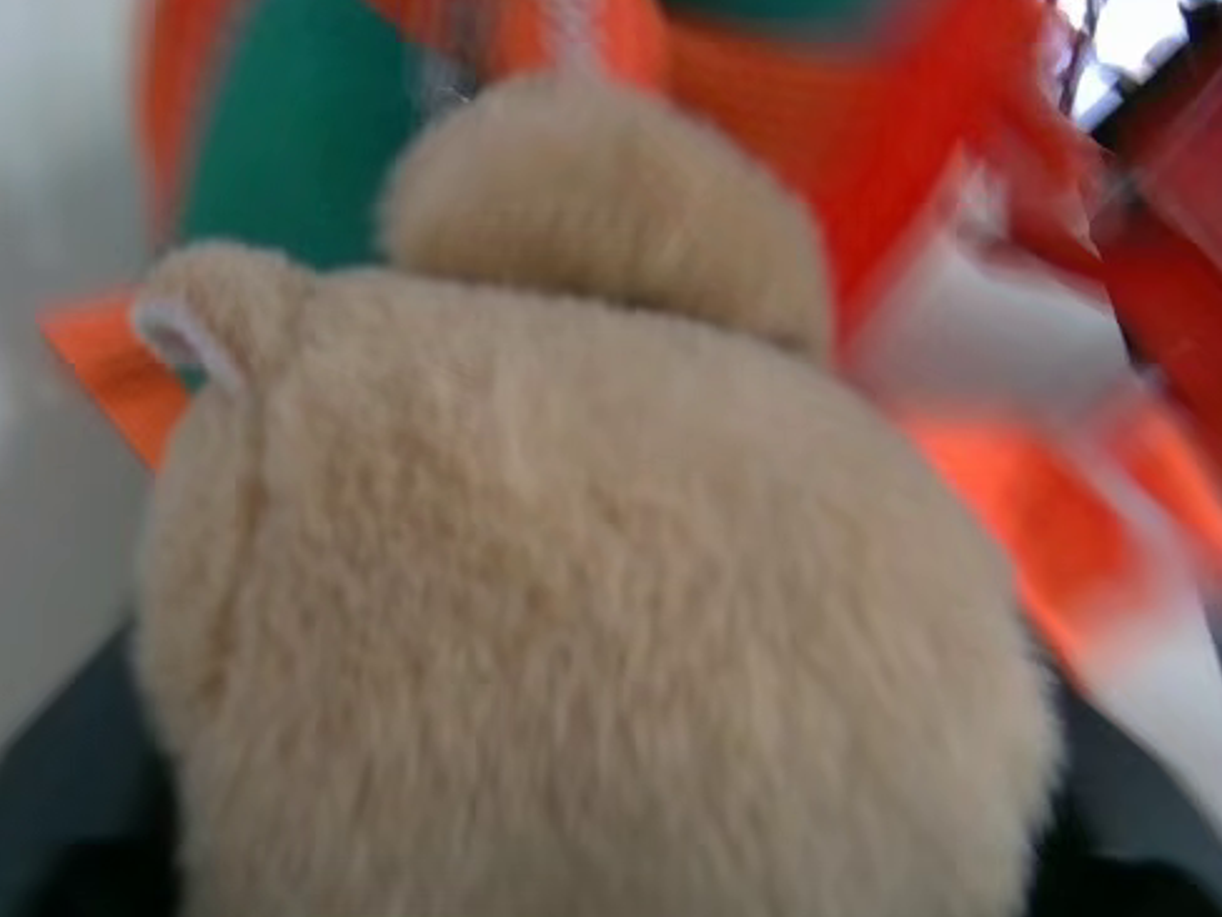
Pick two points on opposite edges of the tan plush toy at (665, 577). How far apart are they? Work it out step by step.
True size: about 6.1 cm
Endpoints: (138, 577), (1010, 577)
Size in pixels = 1010 - 138 = 872 px
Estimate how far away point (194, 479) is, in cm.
6.5
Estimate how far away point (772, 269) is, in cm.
8.1
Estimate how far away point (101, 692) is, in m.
0.07
